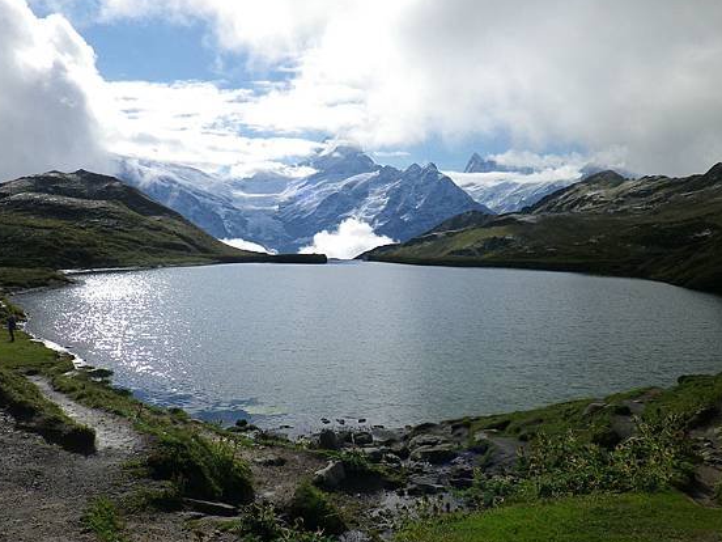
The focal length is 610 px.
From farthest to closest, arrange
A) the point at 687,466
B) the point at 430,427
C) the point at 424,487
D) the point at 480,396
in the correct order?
the point at 480,396 > the point at 430,427 > the point at 424,487 > the point at 687,466

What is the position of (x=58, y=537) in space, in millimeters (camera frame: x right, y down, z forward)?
(-12330, 10846, 24575)

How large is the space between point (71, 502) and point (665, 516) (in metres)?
27.0

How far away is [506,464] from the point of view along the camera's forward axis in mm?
44834

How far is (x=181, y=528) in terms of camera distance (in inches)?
1095

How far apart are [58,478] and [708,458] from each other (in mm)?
36628

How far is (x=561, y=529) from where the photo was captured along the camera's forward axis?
84.0 ft

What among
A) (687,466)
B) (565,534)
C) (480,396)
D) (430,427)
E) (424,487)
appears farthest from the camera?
(480,396)

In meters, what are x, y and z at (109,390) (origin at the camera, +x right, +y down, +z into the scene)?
(-25.26, 12.03, 60.80)

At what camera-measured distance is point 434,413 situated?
6282 centimetres

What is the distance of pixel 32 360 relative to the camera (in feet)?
223

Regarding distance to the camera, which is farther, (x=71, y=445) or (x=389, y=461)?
(x=389, y=461)

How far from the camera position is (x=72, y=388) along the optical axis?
5385cm

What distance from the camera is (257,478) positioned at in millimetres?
38776

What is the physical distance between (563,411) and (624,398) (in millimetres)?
5830

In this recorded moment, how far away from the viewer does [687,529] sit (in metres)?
25.1

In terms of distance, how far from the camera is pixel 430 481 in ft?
141

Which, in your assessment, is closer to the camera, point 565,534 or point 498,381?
point 565,534

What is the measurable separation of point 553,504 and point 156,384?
55.8 m

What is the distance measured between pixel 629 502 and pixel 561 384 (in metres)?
45.0

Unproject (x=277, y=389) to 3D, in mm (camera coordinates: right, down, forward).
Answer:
(-9890, 14112, 72384)

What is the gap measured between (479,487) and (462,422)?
675 inches

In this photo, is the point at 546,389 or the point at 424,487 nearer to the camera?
the point at 424,487
